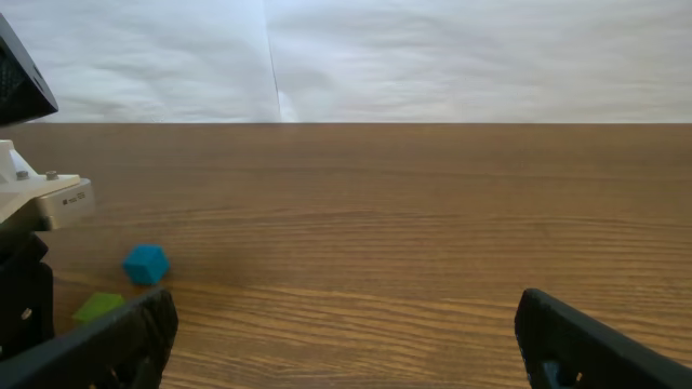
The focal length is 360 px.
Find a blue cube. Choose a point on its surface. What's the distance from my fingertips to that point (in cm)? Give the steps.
Where the fingertips would meet: at (345, 307), depth ≈ 9.9 cm
Blue cube: at (145, 264), depth ≈ 33.1 cm
Forward = object depth - fingertip depth = 33.1 - 9.9 = 23.2 cm
Right of the fingertips ≈ -18.7 cm
Down from the fingertips ≈ 3.1 cm
Distance = √(forward² + right² + down²) = √(23.2² + (-18.7)² + 3.1²) = 30.0 cm
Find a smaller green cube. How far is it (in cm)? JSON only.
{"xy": [102, 303], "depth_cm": 28.7}
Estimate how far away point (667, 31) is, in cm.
49.0
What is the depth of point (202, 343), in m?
0.285
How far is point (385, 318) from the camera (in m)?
0.295
